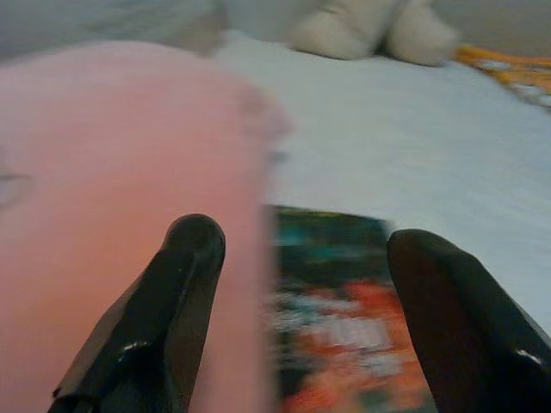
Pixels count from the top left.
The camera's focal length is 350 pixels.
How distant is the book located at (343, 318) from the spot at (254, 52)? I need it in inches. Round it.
32 inches
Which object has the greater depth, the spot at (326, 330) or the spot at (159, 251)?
the spot at (326, 330)
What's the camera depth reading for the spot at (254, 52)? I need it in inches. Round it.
36 inches
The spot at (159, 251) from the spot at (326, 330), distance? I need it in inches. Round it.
7 inches
